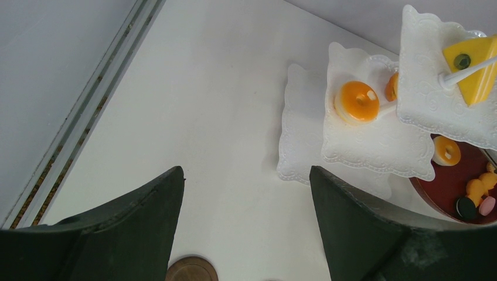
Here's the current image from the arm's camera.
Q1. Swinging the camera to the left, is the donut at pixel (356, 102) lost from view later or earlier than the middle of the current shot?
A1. earlier

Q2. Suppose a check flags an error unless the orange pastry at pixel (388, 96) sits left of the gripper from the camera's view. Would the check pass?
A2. no

